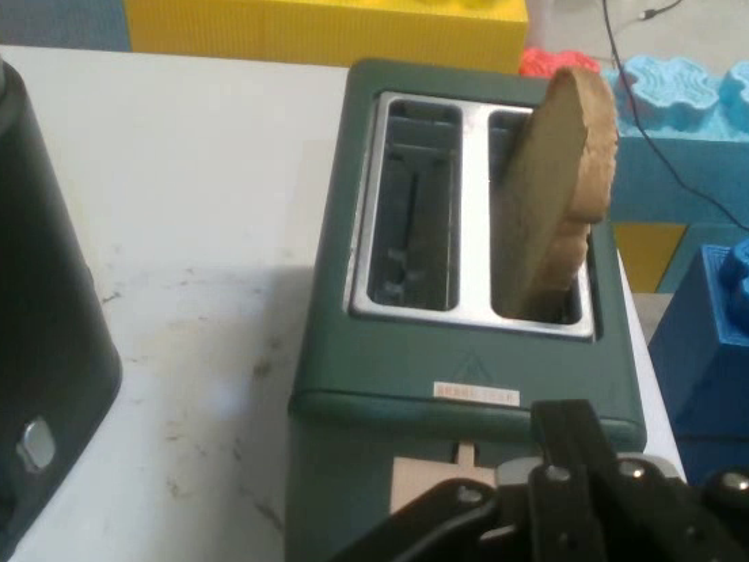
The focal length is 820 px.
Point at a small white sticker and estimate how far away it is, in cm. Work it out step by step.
Location: (444, 390)
Endpoints: (433, 388), (519, 399)
Apparent size = sqrt((519 - 433)^2 + (399 - 388)^2) = 87 px
Physical size ≈ 3.0 cm
Depth = focal length * physical size / apparent size = 820 * 3.0 / 87 = 28.3 cm
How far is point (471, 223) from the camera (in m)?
0.34
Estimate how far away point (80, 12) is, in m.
0.91
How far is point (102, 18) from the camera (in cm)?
91.8
